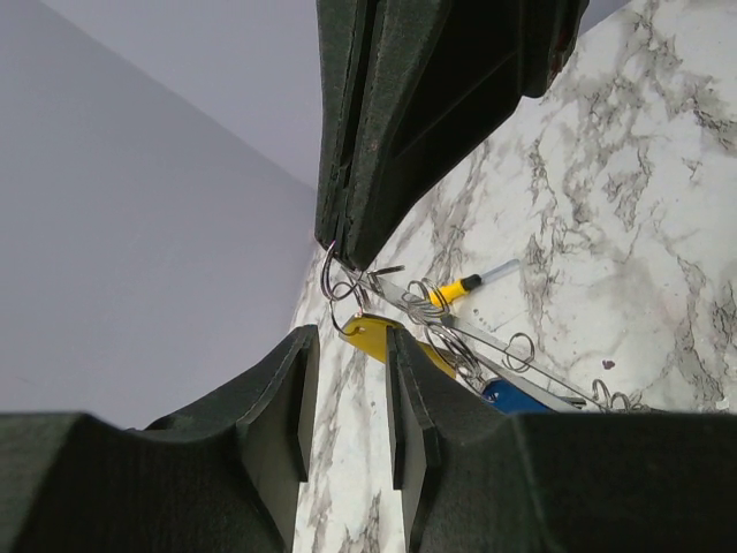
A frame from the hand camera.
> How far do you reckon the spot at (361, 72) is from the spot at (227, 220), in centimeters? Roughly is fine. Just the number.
75
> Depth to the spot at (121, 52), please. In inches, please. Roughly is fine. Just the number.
30
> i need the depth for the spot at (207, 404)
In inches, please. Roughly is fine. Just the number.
3
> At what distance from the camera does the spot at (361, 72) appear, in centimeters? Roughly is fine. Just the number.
12
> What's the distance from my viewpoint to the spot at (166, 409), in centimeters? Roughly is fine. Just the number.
66
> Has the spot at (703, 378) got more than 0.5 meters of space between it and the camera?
No
